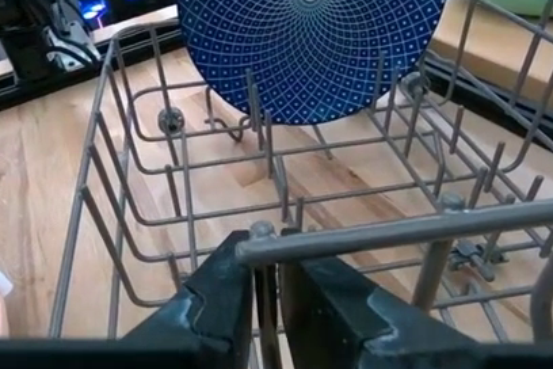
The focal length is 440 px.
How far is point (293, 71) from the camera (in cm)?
35.8
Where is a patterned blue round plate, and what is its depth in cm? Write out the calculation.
Location: (305, 6)
Edge pixels: (182, 30), (433, 30)
Size in the image = 433 - 182 = 251 px
Real size ≈ 19.4 cm
Depth = focal length · real size / size in the image = 440 · 19.4 / 251 = 34.0 cm
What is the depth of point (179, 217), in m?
0.369
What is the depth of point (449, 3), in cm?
60.1
